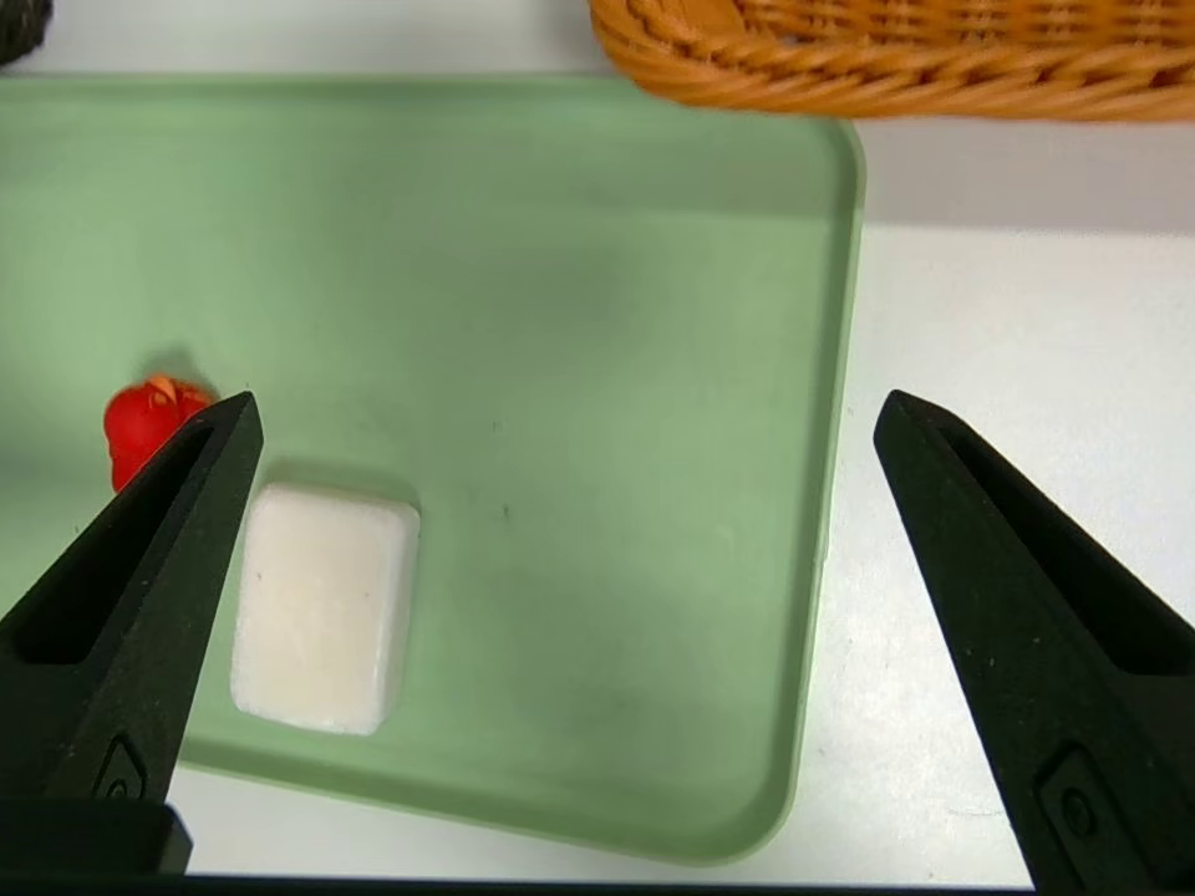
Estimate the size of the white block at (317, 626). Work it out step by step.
True size ~ 8.5 cm
Opposite edges: (304, 727), (336, 493)
Size in pixels = sqrt((336 - 304)**2 + (727 - 493)**2) = 236 px
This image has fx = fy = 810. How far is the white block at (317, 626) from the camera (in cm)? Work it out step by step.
Distance from the camera = focal length * true size / size in pixels = 810 * 8.5 / 236 = 29.2 cm
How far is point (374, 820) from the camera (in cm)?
31.5
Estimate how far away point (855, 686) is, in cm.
28.0
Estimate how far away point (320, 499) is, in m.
0.290
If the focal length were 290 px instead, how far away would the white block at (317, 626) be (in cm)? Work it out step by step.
Distance from the camera = focal length * true size / size in pixels = 290 * 8.5 / 236 = 10.4 cm
